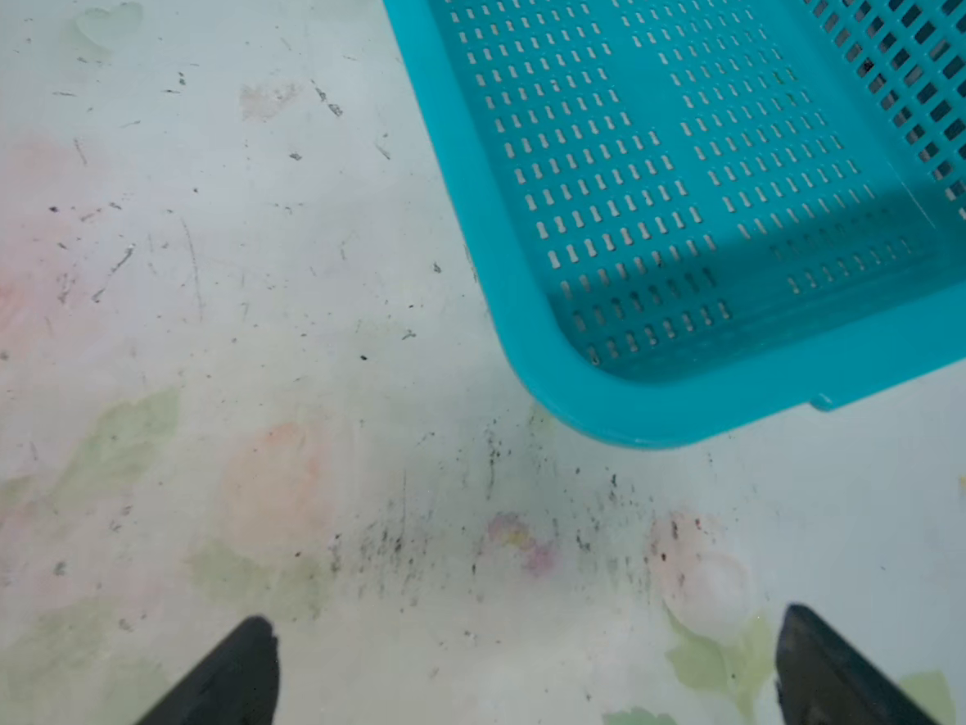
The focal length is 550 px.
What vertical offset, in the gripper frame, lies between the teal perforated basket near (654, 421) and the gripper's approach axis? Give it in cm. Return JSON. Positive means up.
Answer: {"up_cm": 1.5}
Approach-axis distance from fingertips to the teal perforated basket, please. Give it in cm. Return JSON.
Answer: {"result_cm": 3.6}
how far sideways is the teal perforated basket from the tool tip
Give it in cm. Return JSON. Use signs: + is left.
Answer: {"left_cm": -3.1}
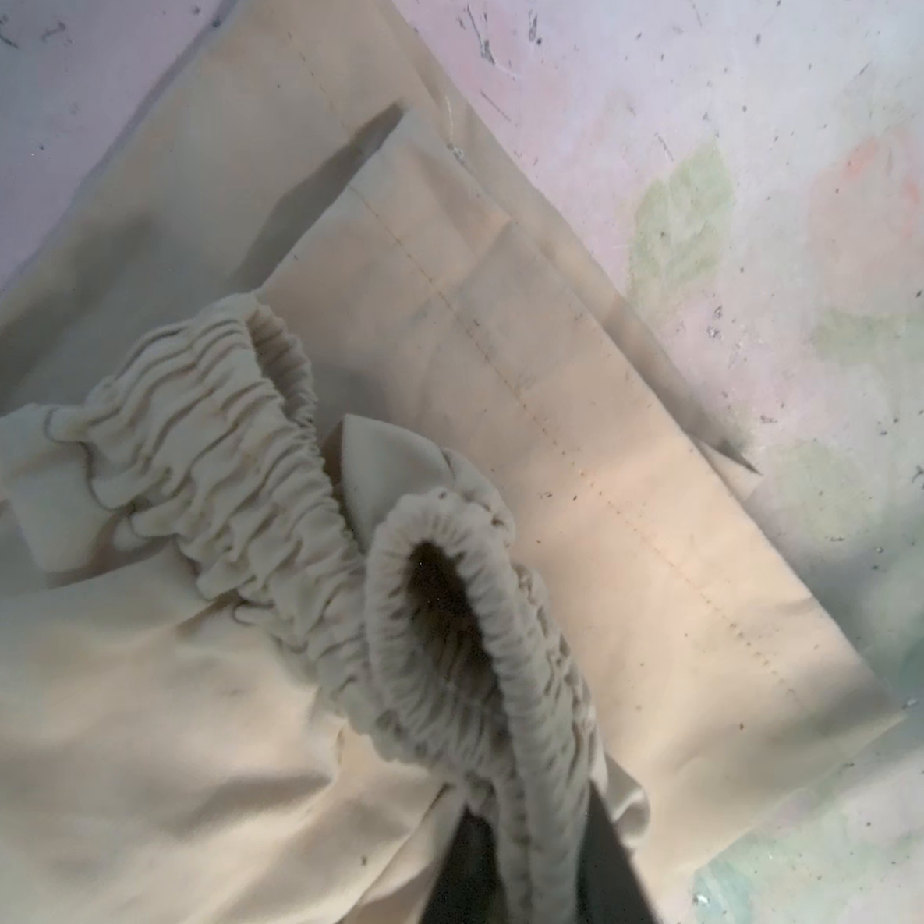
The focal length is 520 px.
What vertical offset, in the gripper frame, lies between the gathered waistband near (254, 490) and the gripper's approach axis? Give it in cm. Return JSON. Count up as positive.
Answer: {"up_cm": 3.9}
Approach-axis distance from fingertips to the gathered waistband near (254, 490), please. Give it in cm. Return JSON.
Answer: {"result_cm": 4.0}
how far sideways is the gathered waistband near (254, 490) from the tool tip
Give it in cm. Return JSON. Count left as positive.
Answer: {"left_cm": 5.7}
